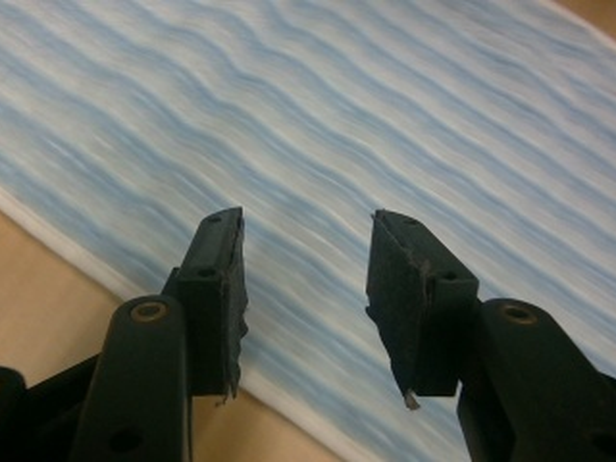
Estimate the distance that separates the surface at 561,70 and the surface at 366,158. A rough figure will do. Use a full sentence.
In the real scene, the surface at 561,70 and the surface at 366,158 are separated by 0.13 m, point to point.
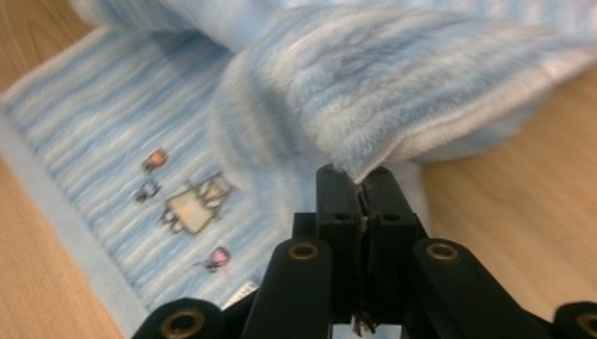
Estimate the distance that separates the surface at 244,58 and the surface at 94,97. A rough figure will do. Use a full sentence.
In the real scene, the surface at 244,58 and the surface at 94,97 are separated by 0.11 m, point to point.
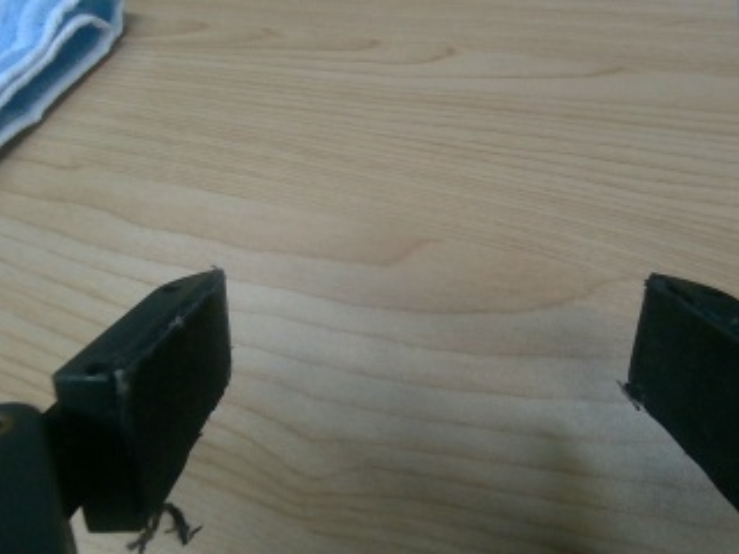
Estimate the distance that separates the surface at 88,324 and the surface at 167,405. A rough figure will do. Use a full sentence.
In the real scene, the surface at 88,324 and the surface at 167,405 are separated by 0.09 m, point to point.
